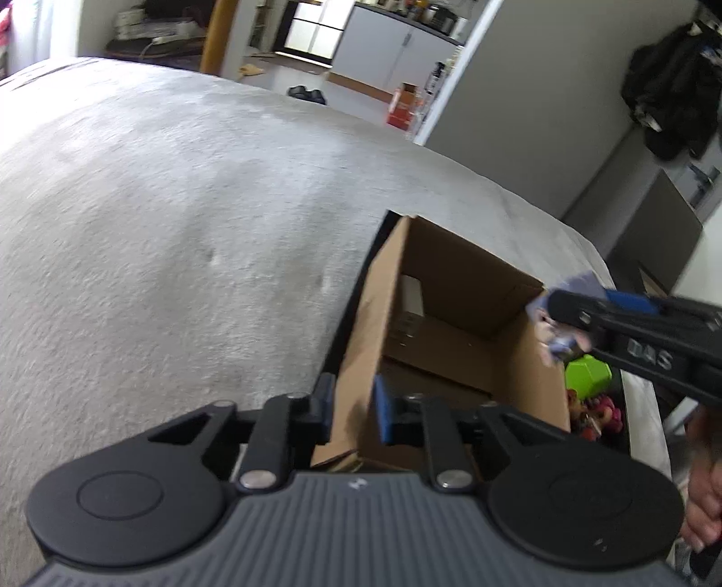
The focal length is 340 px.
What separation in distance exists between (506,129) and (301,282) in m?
1.624

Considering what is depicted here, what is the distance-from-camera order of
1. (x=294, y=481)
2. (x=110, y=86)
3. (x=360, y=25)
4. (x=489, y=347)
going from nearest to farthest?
(x=294, y=481) < (x=489, y=347) < (x=110, y=86) < (x=360, y=25)

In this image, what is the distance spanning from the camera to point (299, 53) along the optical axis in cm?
269.7

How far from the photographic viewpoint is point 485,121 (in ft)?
4.727

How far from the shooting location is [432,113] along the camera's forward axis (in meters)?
1.587

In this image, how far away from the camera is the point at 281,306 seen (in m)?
0.301

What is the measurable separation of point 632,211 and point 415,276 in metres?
1.570

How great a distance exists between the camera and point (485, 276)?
0.304 meters

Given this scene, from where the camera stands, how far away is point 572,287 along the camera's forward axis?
169 millimetres

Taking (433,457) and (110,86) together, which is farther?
(110,86)

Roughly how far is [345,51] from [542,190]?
196.5 centimetres

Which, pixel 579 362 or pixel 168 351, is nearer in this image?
pixel 168 351

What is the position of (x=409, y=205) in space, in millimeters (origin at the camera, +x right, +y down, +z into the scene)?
(88, -150, 524)

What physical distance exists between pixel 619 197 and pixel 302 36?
10.121 feet

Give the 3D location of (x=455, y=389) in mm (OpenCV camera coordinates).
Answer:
(94, 87, 301)

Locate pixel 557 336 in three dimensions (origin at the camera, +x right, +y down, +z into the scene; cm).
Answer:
(12.0, 2.3, 17.3)

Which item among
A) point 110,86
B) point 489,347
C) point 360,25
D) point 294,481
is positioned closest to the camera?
point 294,481

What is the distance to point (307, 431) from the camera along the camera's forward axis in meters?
0.093

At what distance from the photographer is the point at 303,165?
1.590 ft

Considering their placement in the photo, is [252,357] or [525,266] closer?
[252,357]

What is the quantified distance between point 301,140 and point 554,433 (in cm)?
58.5

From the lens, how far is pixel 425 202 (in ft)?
1.802

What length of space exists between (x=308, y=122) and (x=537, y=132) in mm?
1398
